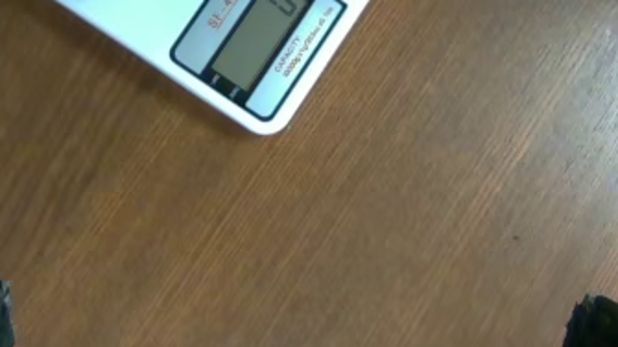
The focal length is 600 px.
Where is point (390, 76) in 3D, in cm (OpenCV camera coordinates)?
(4.0, -4.8, 29.5)

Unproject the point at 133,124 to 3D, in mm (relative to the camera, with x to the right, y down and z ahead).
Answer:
(-85, -24, 287)

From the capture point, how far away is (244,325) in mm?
290

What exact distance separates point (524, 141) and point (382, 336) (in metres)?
0.12

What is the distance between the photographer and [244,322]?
290 mm

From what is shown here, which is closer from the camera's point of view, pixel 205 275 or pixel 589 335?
pixel 589 335

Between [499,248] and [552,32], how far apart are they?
0.11m

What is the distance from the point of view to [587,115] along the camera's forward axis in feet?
0.99

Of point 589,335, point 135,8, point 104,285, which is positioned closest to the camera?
point 589,335

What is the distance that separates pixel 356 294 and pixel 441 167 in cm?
7.4

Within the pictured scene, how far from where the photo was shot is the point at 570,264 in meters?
0.30

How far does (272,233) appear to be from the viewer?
29.1 cm

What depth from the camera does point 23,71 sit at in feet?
0.93

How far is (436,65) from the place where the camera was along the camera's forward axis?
0.30 meters

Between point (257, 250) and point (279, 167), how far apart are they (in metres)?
0.04

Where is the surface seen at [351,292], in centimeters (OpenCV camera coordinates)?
(2.0, 5.6, 29.3)

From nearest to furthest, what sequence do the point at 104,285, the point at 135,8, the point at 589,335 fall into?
the point at 589,335 < the point at 135,8 < the point at 104,285

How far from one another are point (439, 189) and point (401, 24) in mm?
84

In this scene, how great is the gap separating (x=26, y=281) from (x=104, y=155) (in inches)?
2.67

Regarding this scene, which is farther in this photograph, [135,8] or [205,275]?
[205,275]

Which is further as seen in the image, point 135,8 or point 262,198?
point 262,198

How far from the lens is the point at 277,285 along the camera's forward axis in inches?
11.45

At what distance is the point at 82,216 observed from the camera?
0.935 feet
